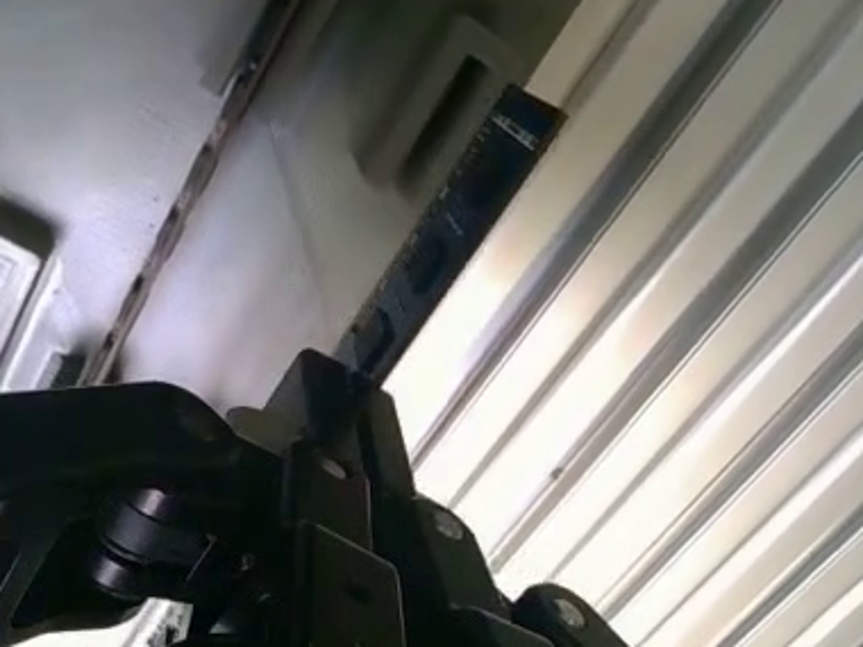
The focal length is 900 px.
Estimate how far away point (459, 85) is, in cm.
17.0
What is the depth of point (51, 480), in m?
0.093
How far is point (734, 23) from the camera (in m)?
0.188
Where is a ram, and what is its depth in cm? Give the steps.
Position in the image: (455, 207)
Endpoints: (356, 370), (536, 100)
Apparent span = √((536 - 356)² + (370 - 100)²) = 324 px
Physical span ≈ 5.0 cm
Distance from the camera = focal length · physical span / apparent span = 900 · 5.0 / 324 = 13.9 cm
